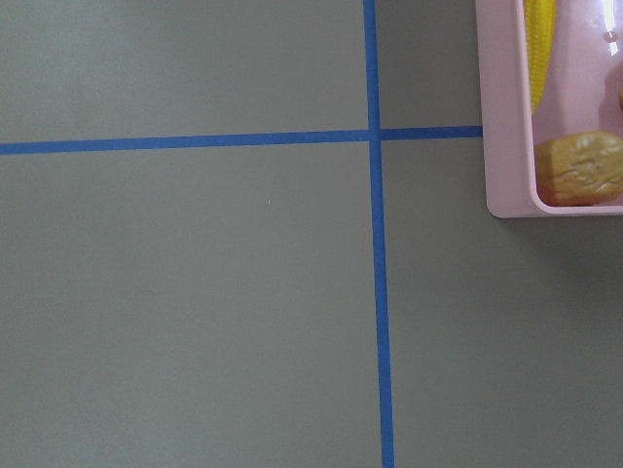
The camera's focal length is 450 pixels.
(1) Pixel 365,431 and pixel 81,260: distance? Give it in inches. No need to be exact.
Solution: 11 inches
(2) Give an estimate of the distance between pixel 13,53 and pixel 390,214. Give it in inches. No need to be exact.
Solution: 14 inches
(3) does the camera sit more than 30 inches from pixel 431,202
Solution: no
(4) distance from camera to pixel 181,305? Give it in inches. No need to be exact.
Solution: 15 inches
(5) please estimate depth for pixel 13,53
Give it in inches. No need to be exact.
Solution: 16 inches
(6) Depth to pixel 81,260, please. Give it in inches. No need to be exact.
Solution: 15 inches
(7) Tell me how far into the scene pixel 365,431 sits, measured from the camera. Give it in inches. No need to be exact.
Solution: 15 inches
(8) Tell me the distance from the viewpoint to pixel 314,270. Give it in inches. No need to be exact.
Solution: 15 inches
